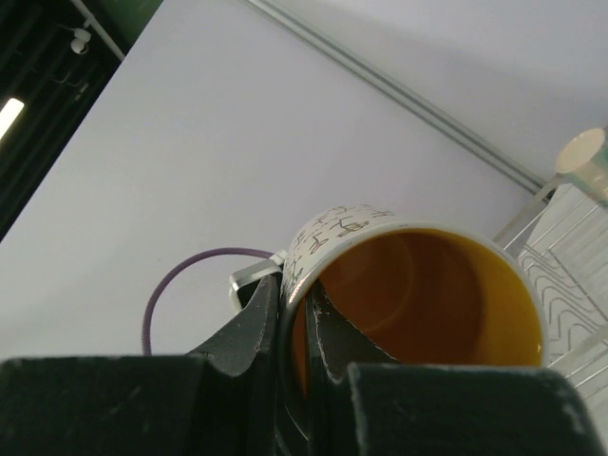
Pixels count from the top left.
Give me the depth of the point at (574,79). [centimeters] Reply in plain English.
Depth: 53.5 cm.
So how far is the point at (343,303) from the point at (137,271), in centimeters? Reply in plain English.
That's roughly 68.8 cm.
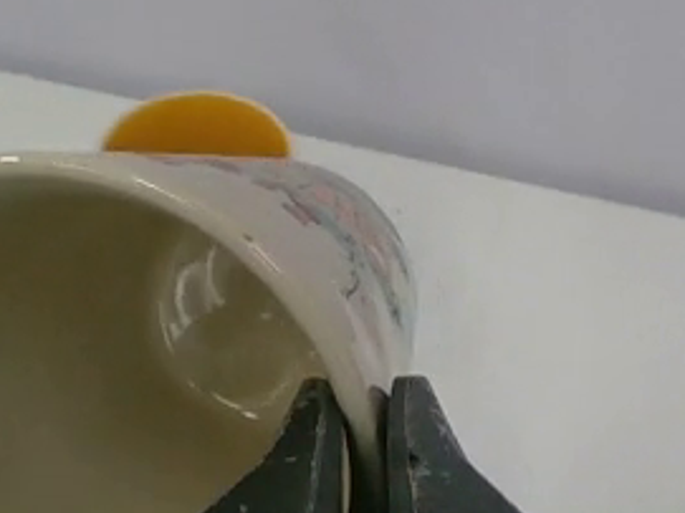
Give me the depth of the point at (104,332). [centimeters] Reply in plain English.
Depth: 20.4 cm.
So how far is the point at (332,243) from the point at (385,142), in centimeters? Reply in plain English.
That's roughly 46.0 cm.
